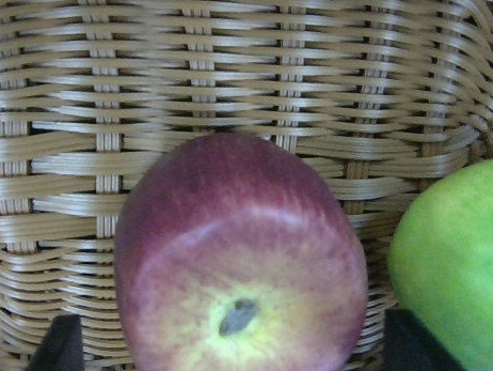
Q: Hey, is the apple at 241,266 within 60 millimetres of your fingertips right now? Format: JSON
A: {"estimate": true}
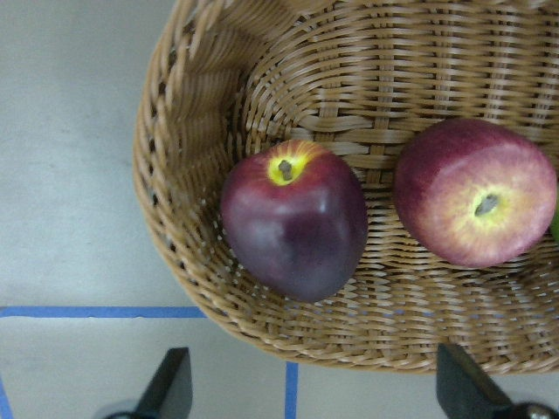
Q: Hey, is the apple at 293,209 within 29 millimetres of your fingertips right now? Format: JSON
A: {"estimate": false}
